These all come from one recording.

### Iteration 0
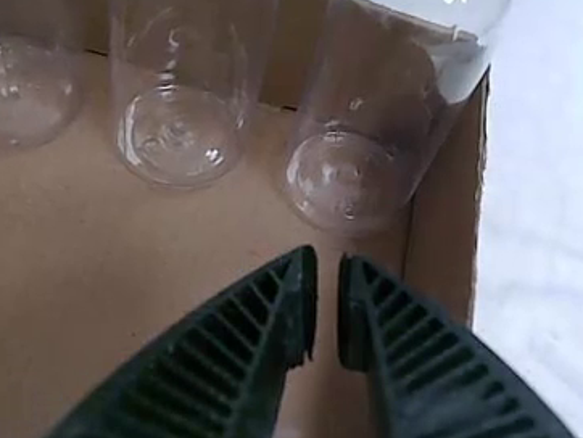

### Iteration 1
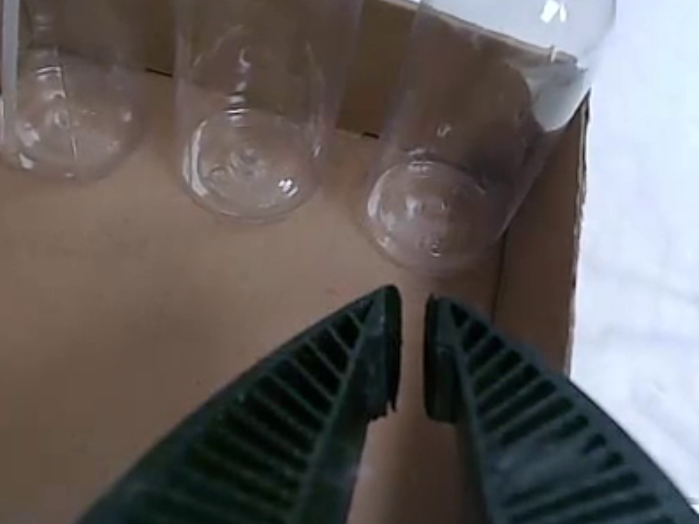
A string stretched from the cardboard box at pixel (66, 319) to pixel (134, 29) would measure 3.0 in.
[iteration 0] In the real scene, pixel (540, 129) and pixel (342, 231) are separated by 4.4 in, point to point.
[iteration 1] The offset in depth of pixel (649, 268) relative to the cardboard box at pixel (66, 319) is 1.8 in.
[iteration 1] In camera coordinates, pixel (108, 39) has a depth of 8.1 in.
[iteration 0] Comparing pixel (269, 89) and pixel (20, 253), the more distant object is pixel (269, 89).
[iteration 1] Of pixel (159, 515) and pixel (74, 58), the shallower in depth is pixel (159, 515).
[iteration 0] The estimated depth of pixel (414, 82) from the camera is 7.0 in.
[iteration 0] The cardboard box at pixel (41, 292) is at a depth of 8.2 in.
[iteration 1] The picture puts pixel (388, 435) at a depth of 8.2 in.
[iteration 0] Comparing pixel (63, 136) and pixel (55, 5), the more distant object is pixel (63, 136).
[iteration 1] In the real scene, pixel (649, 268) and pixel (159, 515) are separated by 8.2 in, point to point.
